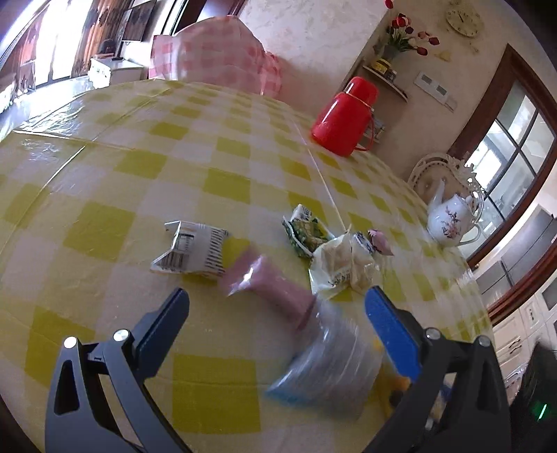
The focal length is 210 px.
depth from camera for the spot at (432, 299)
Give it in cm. The camera is 28.7 cm from the spot at (432, 299).
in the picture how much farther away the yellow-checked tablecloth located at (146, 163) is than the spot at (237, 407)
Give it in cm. Estimated 11.4 cm.
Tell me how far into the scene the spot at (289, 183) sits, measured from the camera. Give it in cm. 32.3 cm from the camera.
